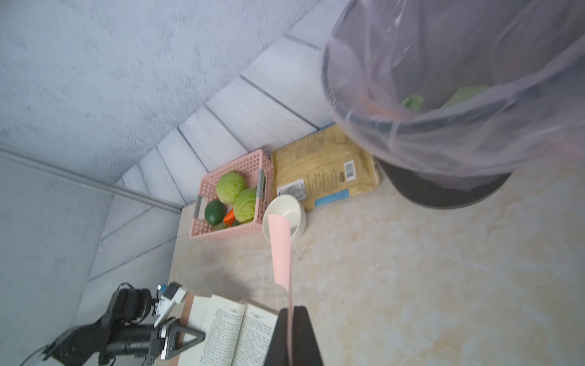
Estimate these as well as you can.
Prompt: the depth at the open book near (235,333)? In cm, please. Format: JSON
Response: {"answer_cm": 48}

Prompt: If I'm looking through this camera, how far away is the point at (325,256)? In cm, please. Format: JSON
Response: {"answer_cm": 45}

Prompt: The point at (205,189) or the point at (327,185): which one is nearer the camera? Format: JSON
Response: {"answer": "point at (327,185)"}

